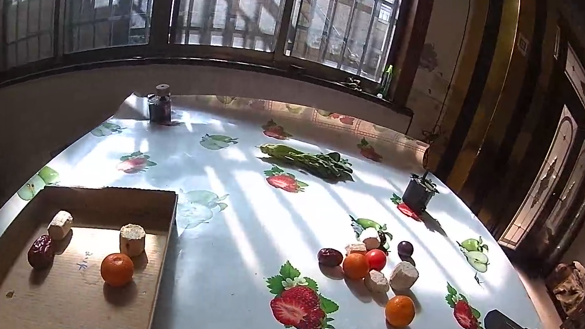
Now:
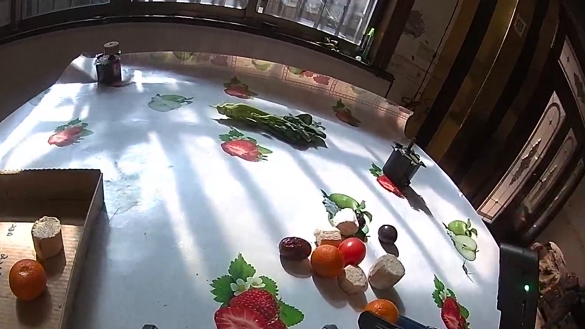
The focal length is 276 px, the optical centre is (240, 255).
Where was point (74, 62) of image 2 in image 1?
[128, 101]
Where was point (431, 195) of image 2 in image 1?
[446, 219]
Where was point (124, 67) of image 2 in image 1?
[173, 108]
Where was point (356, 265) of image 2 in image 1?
[378, 270]
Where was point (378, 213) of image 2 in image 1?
[398, 233]
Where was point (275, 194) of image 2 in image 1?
[312, 218]
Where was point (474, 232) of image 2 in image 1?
[485, 247]
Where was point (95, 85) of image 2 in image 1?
[148, 122]
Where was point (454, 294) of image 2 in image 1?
[466, 298]
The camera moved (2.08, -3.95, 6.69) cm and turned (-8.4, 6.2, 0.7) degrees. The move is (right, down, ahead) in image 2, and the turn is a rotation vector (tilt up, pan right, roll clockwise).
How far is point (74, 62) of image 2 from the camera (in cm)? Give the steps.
Match in image 1: (128, 101)
Lens distortion: too large to triangulate
Estimated depth ~ 42.8 cm
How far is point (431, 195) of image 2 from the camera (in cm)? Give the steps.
Match in image 1: (446, 219)
Lens distortion: too large to triangulate
Estimated depth ~ 44.4 cm
